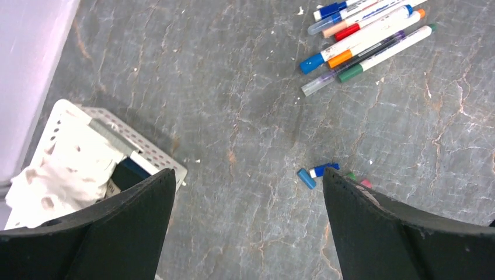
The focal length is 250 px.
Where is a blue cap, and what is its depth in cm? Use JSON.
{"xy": [306, 179], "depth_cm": 36.0}
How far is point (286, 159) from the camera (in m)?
0.37
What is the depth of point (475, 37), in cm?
29.9
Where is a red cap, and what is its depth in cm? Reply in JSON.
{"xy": [353, 28], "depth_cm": 32.1}
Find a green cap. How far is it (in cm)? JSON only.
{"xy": [355, 71], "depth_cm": 32.6}
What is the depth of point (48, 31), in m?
0.44
